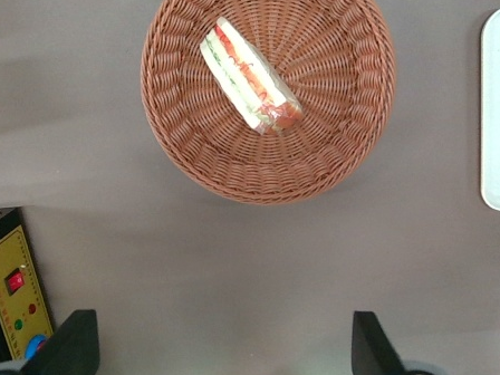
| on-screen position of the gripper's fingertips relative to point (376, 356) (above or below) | above |
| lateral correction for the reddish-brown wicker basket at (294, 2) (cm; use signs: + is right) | 5 |
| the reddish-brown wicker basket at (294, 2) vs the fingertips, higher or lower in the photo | higher |
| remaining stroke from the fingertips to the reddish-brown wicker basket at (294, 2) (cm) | 39 |
